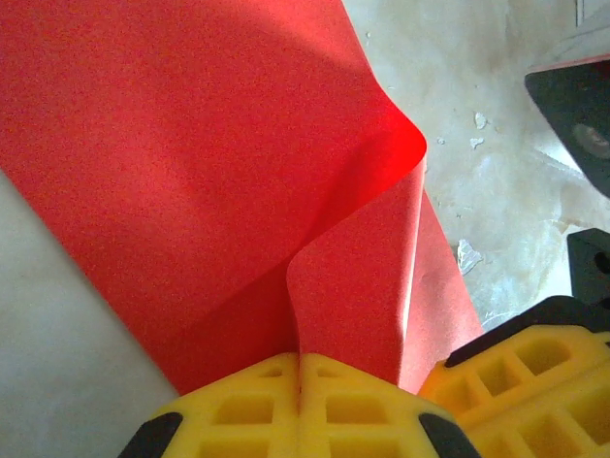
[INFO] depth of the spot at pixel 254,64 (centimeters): 9.4
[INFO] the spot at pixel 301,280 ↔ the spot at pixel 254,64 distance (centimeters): 5.5
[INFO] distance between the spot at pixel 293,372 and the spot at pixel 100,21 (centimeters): 8.0
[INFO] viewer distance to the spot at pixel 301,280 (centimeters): 9.7
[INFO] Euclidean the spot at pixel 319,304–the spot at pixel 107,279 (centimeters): 5.1
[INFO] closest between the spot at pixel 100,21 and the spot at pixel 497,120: spot at pixel 100,21
